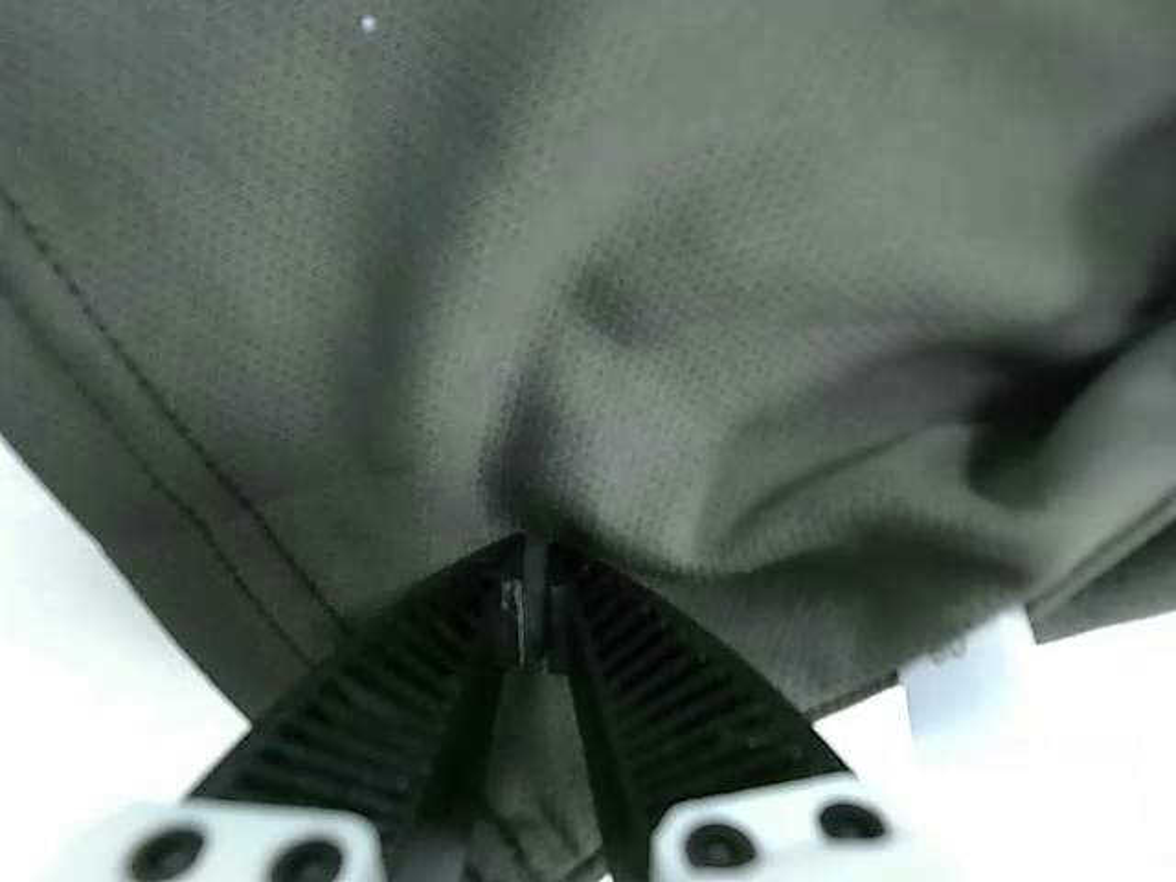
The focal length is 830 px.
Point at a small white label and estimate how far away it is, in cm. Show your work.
Pixel: (965, 689)
Edge pixels: (912, 728), (1026, 665)
Apparent size = √((1026 - 912)² + (728 - 665)²) = 130 px
True size ≈ 2.0 cm
Distance = focal length × true size / apparent size = 830 × 2.0 / 130 = 12.8 cm
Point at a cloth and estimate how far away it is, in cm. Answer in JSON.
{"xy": [761, 302], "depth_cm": 11.0}
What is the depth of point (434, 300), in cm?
10.4
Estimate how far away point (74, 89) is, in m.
0.10
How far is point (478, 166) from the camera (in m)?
0.10
